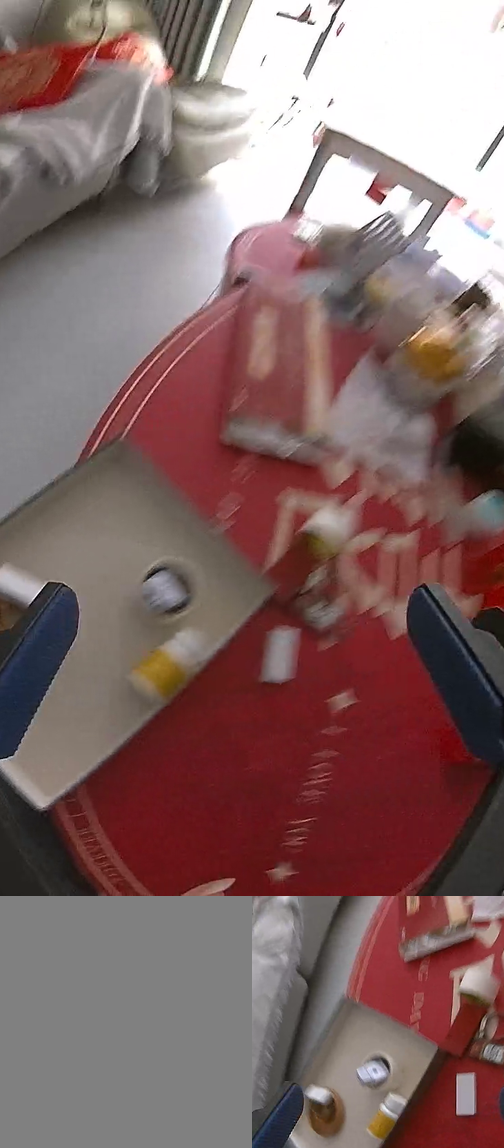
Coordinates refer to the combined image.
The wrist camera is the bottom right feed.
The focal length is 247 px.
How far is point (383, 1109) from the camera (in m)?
0.292
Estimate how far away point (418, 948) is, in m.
0.371
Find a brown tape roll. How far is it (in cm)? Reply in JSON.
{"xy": [326, 1116], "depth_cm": 35.9}
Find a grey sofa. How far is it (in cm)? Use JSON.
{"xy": [258, 948], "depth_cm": 88.5}
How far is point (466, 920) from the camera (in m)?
0.342
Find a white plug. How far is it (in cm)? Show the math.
Pixel: (372, 1072)
Edges: (360, 1083), (389, 1061)
Span in the image = √((389 − 360)² + (1083 − 1061)²) = 36 px
Real span ≈ 4.9 cm
Depth = focal length × real span / span in the image = 247 × 4.9 / 36 = 33.6 cm
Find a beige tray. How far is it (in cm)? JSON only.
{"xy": [334, 1048], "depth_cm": 42.2}
